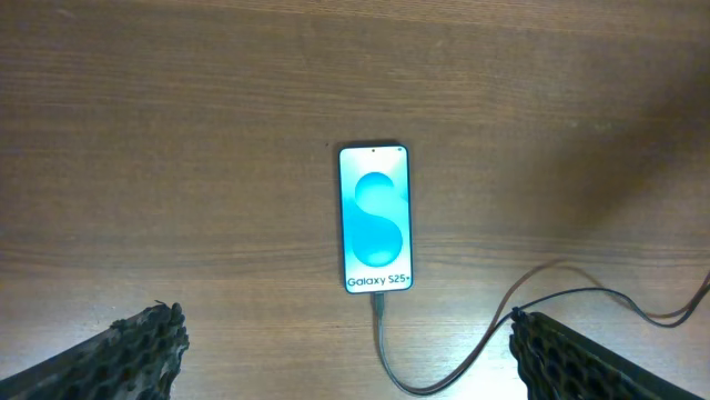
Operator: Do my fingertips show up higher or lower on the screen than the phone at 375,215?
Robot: lower
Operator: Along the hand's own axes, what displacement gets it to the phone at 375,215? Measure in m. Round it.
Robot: 0.02 m right; 0.11 m down; 0.27 m forward
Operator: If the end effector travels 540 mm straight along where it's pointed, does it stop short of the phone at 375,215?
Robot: no
